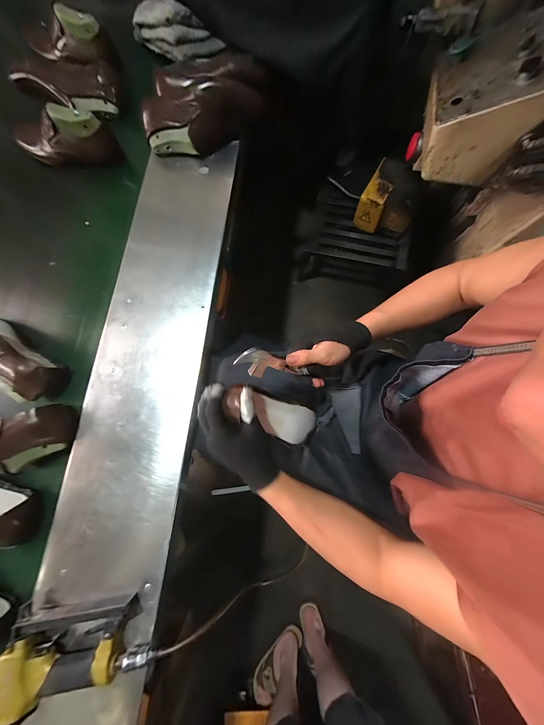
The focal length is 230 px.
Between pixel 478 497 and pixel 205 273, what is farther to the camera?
pixel 205 273

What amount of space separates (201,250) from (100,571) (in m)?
0.656

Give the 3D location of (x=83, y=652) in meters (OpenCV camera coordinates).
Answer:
(-0.313, 0.480, 0.387)

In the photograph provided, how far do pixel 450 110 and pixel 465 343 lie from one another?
62.4cm

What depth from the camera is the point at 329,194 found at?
1.127m

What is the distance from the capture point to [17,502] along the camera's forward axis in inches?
17.13

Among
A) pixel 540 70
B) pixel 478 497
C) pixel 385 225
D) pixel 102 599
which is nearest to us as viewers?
pixel 478 497

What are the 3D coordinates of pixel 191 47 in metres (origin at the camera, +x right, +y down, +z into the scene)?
(-0.214, -0.832, 0.618)

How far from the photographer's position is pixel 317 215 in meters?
1.219

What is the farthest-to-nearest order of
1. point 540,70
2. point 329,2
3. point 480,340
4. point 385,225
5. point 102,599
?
point 385,225 > point 329,2 > point 540,70 > point 102,599 > point 480,340

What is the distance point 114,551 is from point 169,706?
3.120 feet

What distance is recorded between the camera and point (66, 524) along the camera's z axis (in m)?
0.436

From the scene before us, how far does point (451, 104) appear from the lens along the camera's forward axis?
0.529 metres

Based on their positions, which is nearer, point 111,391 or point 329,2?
point 111,391

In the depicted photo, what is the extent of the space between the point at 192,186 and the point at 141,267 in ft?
0.798

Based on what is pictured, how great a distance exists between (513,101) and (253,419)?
81.2 centimetres

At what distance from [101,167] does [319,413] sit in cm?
88.9

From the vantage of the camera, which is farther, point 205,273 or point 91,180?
point 91,180

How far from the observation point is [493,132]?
525 millimetres

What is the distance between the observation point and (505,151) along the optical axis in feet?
1.833

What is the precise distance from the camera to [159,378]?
18.96 inches

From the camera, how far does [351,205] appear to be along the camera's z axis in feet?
3.603

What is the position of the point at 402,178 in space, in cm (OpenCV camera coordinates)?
(55.9, -79.0, 100.1)
